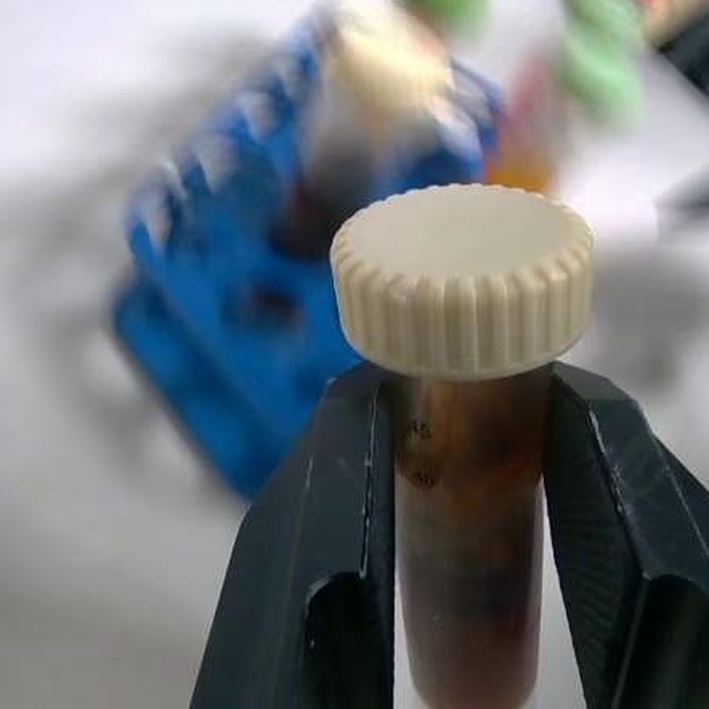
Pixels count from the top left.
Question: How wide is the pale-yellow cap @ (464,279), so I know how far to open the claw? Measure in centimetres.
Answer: Measured across, the pale-yellow cap @ (464,279) comes to 3.0 centimetres.

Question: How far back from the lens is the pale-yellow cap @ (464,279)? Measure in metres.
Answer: The pale-yellow cap @ (464,279) lies at roughly 0.070 metres from the camera.

